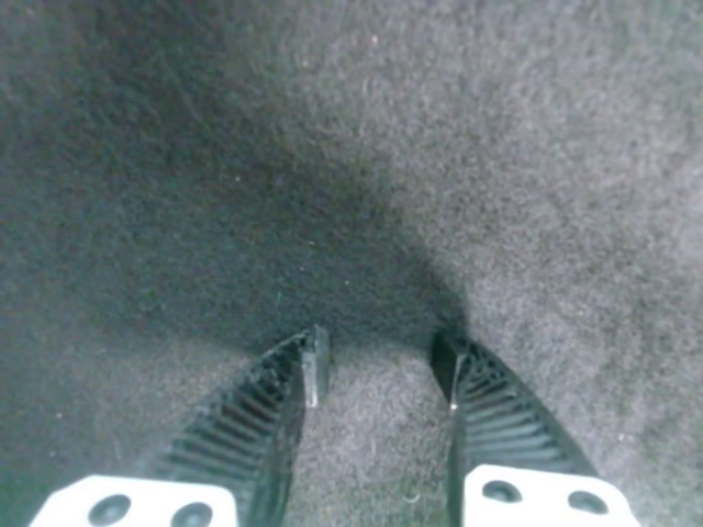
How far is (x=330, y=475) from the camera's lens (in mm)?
147

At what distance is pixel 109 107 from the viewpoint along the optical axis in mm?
117

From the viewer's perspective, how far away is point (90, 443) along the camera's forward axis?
0.453 ft

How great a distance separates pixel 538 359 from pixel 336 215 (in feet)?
0.230

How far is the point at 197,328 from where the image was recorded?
132mm

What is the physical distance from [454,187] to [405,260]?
22 millimetres

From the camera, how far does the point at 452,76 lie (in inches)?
4.60

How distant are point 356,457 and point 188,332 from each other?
6.0 centimetres

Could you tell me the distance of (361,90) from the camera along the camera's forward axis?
11.7cm

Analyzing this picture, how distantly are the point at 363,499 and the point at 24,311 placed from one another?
0.107m

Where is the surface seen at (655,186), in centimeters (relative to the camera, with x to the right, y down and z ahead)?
(7.5, -2.0, 13.0)

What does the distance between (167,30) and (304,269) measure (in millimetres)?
64

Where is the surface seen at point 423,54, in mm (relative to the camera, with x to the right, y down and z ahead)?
(13, -48, 115)

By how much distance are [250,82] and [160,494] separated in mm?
87

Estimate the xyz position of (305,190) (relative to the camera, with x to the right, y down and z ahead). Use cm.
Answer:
(-1.5, -1.8, 12.4)

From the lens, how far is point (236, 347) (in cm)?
13.4

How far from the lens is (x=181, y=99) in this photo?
0.386ft

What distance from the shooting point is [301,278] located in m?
0.130
